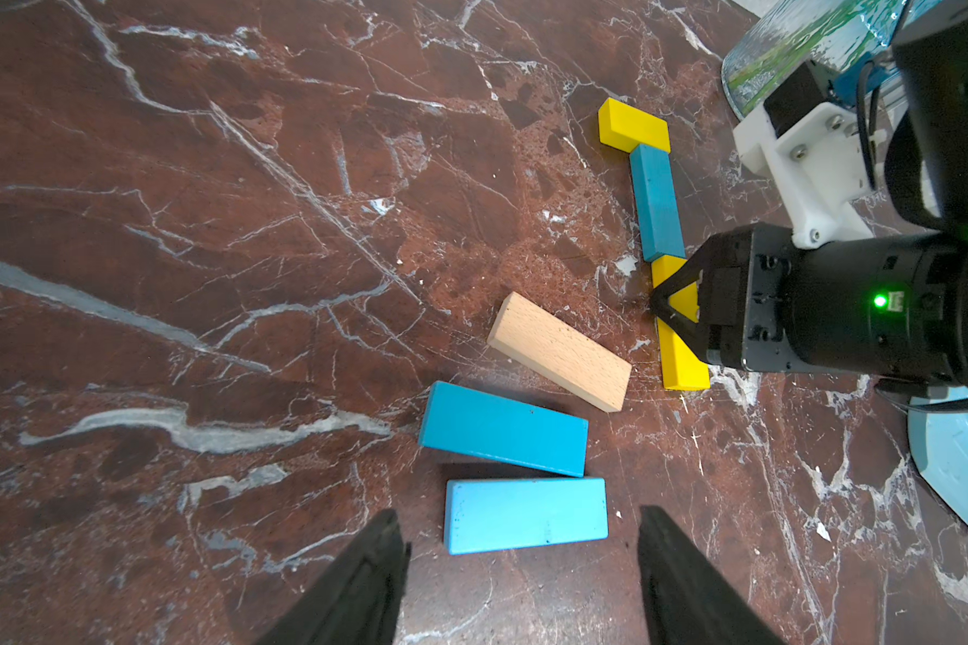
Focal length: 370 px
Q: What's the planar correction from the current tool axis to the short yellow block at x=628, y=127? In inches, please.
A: Right by 3.4 inches; up by 3.3 inches
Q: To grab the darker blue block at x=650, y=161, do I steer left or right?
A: Right
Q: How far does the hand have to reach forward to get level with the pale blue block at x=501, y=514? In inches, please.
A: Approx. 2.2 inches
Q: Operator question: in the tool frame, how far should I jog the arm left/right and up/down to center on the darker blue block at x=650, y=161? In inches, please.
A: Right by 4.1 inches; up by 2.4 inches
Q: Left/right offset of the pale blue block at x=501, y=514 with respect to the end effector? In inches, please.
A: Left by 0.3 inches
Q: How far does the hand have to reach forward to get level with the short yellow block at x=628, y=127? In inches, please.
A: Approx. 10.3 inches
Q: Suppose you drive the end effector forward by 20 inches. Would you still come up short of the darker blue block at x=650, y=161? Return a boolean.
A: False
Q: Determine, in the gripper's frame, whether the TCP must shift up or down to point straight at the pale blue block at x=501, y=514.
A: Down
